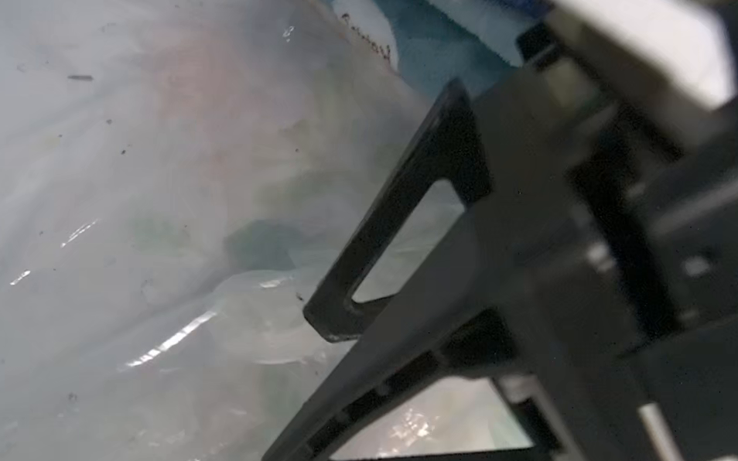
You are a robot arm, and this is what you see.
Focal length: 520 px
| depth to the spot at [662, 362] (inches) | 3 |
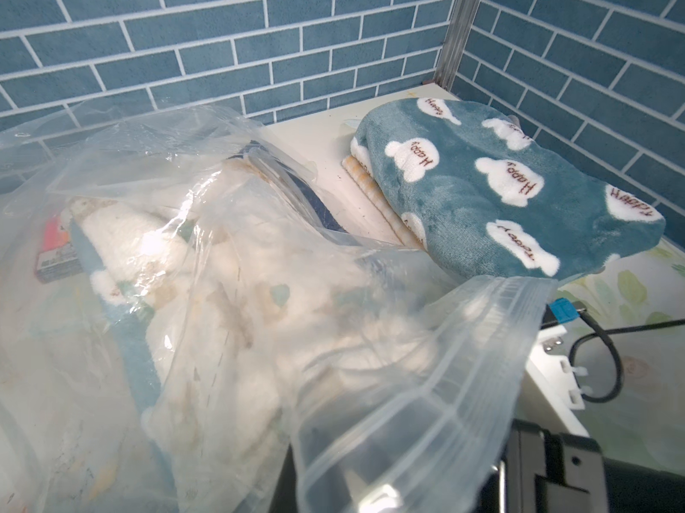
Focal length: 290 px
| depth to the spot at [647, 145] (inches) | 19 |
